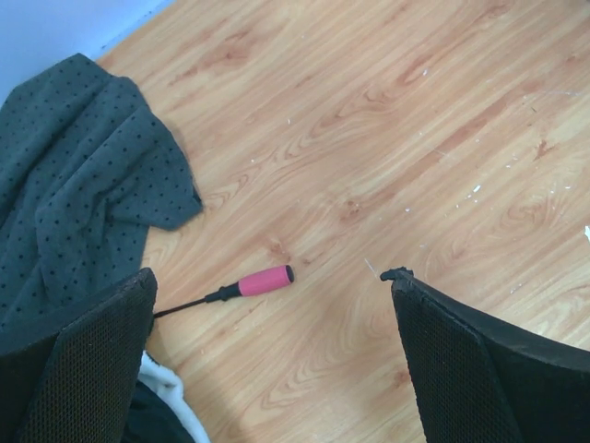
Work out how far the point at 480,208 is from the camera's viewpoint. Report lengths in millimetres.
Somewhere near 400 millimetres.
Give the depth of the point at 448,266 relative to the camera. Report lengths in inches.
Roughly 15.3 inches.
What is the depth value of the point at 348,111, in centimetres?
It's roughly 46.5 centimetres from the lens.
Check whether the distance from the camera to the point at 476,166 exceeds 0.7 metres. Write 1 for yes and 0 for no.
0
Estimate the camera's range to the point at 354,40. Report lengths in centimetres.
Roughly 49.6 centimetres from the viewpoint.
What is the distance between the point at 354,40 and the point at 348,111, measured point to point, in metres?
Roughly 0.102 metres in a straight line.
